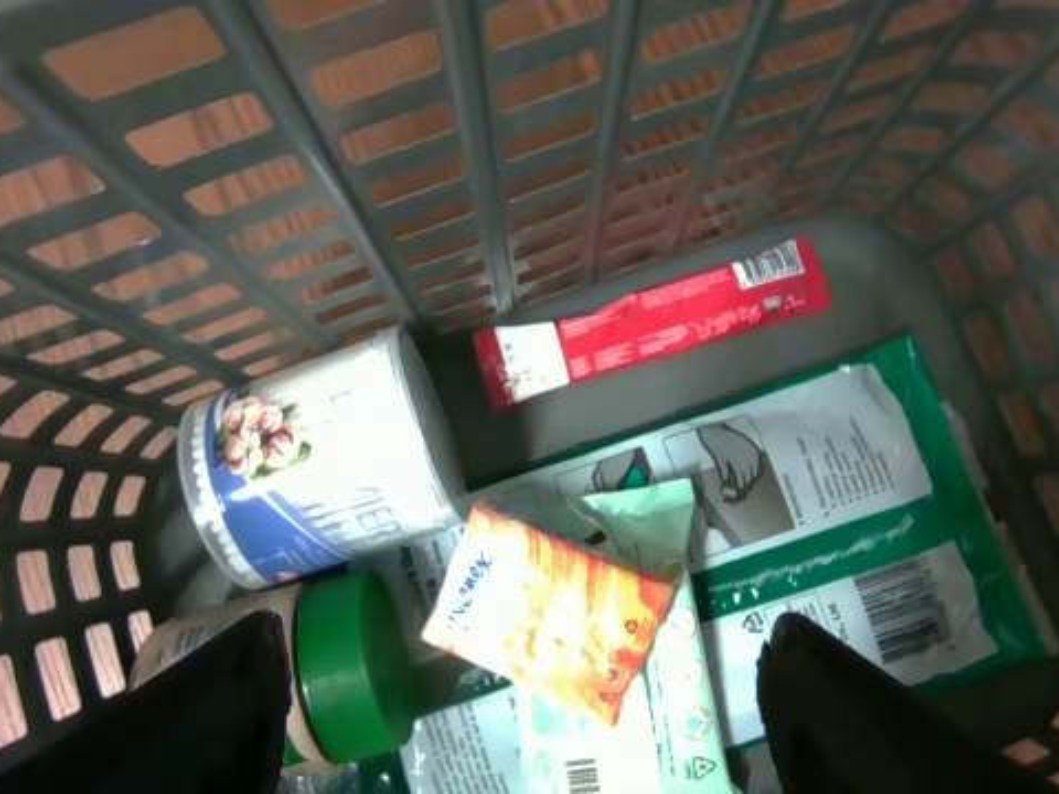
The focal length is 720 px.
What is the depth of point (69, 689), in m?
0.237
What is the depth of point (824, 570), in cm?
28.9
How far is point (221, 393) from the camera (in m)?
0.260
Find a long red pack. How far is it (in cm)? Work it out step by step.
Location: (766, 287)
Opposite edges: (482, 372), (821, 269)
Size in pixels = √((821 − 482)² + (372 − 269)²) = 354 px
Actual size ≈ 15.7 cm
Depth = focal length × actual size ÷ size in pixels = 720 × 15.7 ÷ 354 = 31.9 cm
